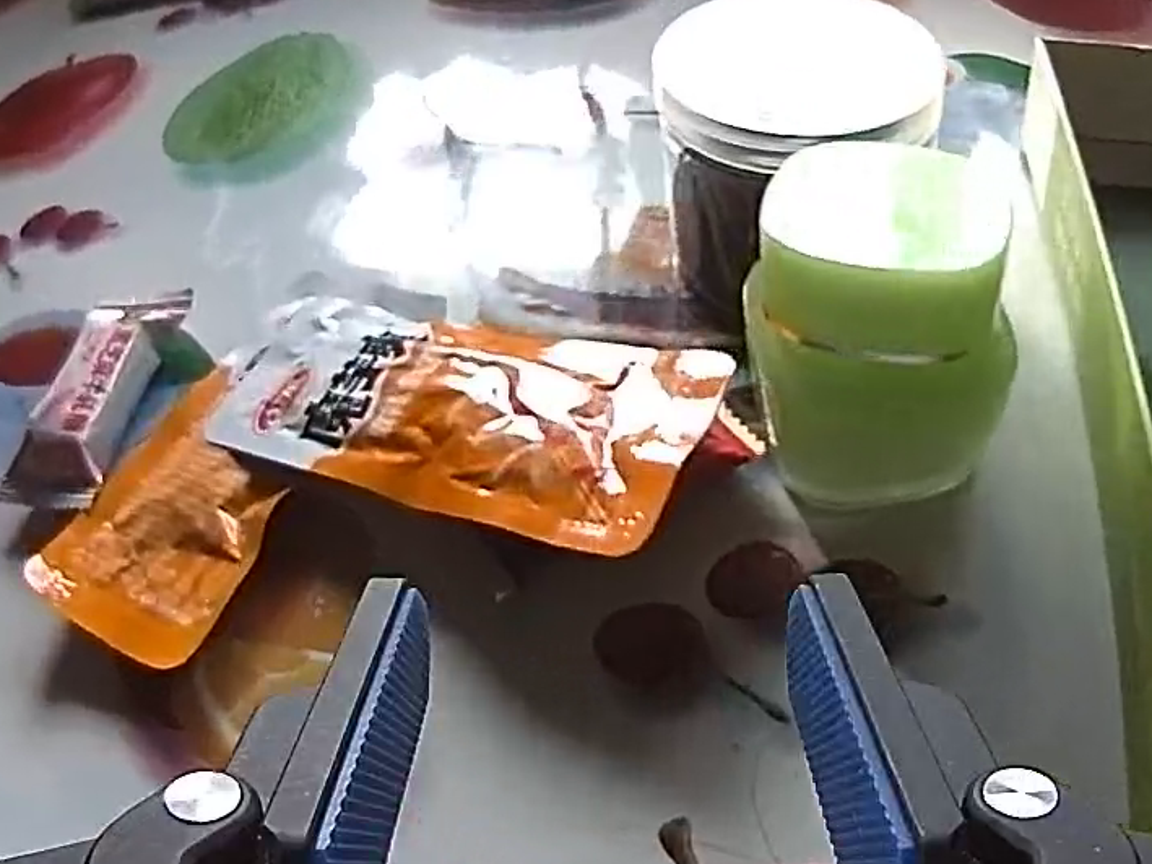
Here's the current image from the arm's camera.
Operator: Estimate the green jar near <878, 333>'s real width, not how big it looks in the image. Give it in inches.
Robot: 2.0 inches
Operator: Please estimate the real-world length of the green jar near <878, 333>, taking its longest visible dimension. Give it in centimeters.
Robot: 7.4 centimeters
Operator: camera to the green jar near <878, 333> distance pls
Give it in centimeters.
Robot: 17.3 centimeters
